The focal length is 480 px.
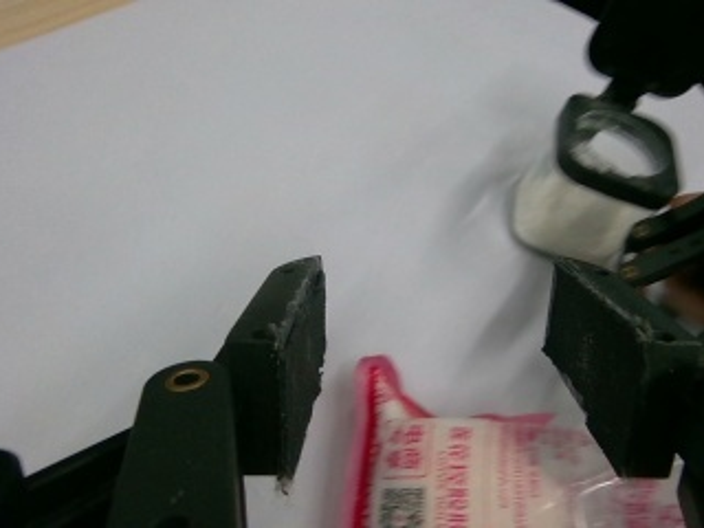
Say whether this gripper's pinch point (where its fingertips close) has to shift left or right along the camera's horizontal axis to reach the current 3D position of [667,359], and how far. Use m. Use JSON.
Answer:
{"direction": "right", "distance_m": 0.026}

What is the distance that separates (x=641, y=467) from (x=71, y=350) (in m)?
0.247

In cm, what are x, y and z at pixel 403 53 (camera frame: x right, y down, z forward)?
(4.8, -19.0, 42.8)

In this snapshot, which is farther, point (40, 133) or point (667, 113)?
point (667, 113)

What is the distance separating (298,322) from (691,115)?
53.7 centimetres

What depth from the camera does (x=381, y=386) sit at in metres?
0.230

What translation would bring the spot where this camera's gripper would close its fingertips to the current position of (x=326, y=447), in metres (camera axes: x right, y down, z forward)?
(-0.032, 0.081, 0.121)

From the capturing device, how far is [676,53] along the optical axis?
0.272 meters

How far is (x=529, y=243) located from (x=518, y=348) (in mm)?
81

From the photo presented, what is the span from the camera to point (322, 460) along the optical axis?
0.229m

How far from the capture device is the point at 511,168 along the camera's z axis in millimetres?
367

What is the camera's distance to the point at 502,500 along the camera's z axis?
0.173m

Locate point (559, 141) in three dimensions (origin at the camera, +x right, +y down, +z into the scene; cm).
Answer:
(12.2, -7.2, 27.0)

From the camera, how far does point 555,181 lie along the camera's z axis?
28.1 cm

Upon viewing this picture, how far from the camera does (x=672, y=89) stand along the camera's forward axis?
284mm

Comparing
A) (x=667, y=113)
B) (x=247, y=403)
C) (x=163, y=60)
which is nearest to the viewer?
(x=247, y=403)

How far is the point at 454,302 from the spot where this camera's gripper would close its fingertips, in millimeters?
183

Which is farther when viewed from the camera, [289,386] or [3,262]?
[3,262]

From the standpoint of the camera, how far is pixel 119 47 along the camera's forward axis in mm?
372

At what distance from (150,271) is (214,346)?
0.190ft

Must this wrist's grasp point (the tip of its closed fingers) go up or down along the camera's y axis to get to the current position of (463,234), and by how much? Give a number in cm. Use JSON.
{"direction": "up", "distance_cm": 2.8}

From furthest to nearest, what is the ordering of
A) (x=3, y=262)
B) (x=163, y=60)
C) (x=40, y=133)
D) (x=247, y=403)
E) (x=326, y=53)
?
(x=326, y=53)
(x=163, y=60)
(x=40, y=133)
(x=3, y=262)
(x=247, y=403)

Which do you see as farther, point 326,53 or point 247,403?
point 326,53

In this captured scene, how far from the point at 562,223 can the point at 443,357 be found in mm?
119

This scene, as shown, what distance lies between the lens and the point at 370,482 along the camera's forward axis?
0.205m

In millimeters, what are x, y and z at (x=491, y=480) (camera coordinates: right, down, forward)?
(54, 83, 178)

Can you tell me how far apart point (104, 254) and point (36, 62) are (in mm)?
174
